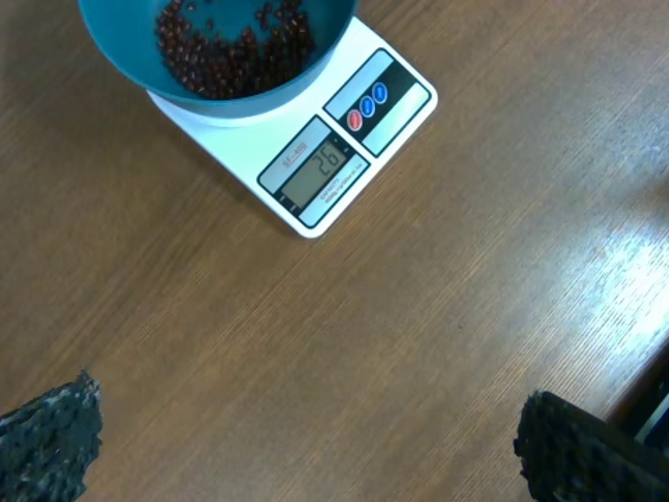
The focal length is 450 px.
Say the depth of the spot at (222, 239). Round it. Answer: About 34 cm.
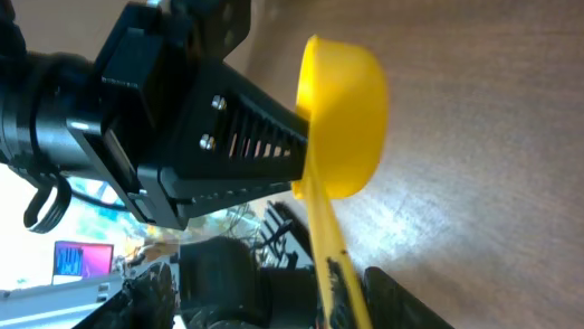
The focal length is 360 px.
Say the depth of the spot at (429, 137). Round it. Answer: About 32 cm.
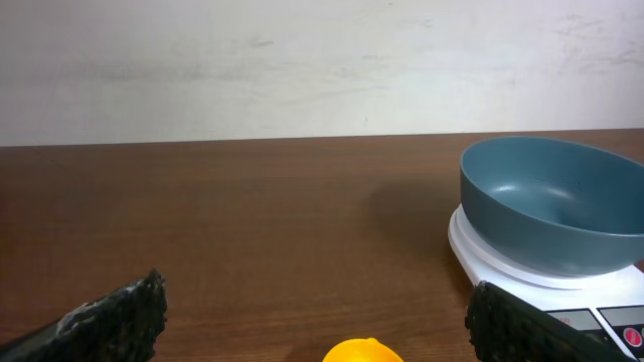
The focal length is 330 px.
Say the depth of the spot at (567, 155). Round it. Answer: About 34 cm.
